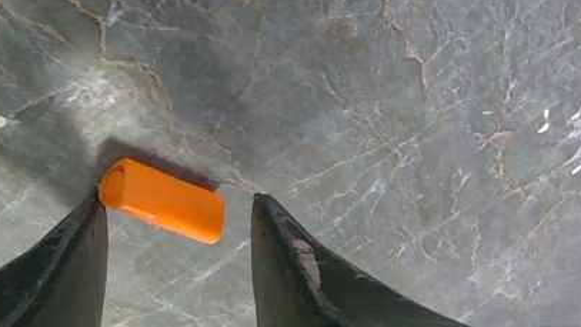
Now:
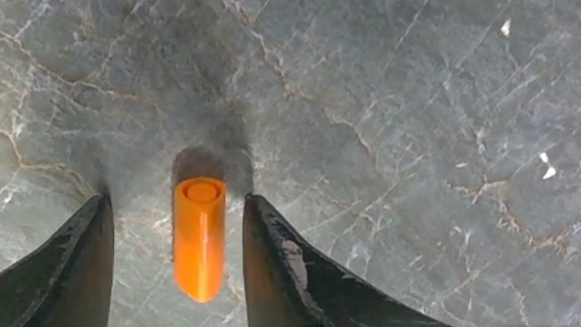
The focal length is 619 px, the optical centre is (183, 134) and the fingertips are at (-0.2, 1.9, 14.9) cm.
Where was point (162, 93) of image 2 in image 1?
[273, 0]
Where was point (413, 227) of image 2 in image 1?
[428, 167]
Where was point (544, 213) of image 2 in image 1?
[525, 164]
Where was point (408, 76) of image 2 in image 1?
[483, 21]
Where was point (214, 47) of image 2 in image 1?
out of view
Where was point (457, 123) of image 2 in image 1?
[500, 73]
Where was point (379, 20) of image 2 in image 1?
out of view
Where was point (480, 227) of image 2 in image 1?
[476, 172]
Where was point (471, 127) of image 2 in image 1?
[508, 78]
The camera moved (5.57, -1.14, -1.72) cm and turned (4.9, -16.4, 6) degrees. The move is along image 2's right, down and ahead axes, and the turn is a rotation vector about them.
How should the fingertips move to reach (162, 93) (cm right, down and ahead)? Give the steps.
In image 1: (273, 0)
Lens distortion: small
With the camera's turn undone = (273, 0) rotated by (-4.9, 16.4, -6) degrees = (451, 27)
Shift in x = 451 - 162 = 289 px
Pixels from centre = 451 - 183 = 268 px
Depth = (focal length × move right - pixels from centre × move ahead) / shift = (619 × 5.57 - 268 × (-1.72)) / 289 = (3447.83 - (-460.96)) / 289 = 3908.79 / 289 = 13.5 cm
Right of the camera = (x - centre x) × depth / focal length = (162 - 183) × 13.5 / 619 = -0.5 cm
Down from the camera = (y - centre y) × depth / focal length = (93 - 134) × 13.5 / 619 = -0.9 cm
Offset = (right, down, depth) - fingertips = (-0.5, -0.9, 13.5) - (-0.2, 1.9, 14.9) = (-0.3, -2.8, -1.4) cm
Is that point where the fingertips would close? no
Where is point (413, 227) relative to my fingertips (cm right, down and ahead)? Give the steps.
In image 1: (428, 167)
Lens distortion: small
With the camera's turn undone = (428, 167) rotated by (-4.9, 16.4, -6) degrees = (675, 190)
Shift in x = 675 - 413 = 262 px
Pixels from centre = 675 - 183 = 492 px
Depth = (focal length × move right - pixels from centre × move ahead) / shift = (619 × 5.57 - 492 × (-1.72)) / 262 = (3447.83 - (-846.24)) / 262 = 4294.07 / 262 = 16.4 cm
Right of the camera = (x - centre x) × depth / focal length = (413 - 183) × 16.4 / 619 = 6.1 cm
Down from the camera = (y - centre y) × depth / focal length = (227 - 134) × 16.4 / 619 = 2.5 cm
Offset = (right, down, depth) - fingertips = (6.1, 2.5, 16.4) - (-0.2, 1.9, 14.9) = (6.3, 0.6, 1.5) cm
Is that point where the fingertips would close? no
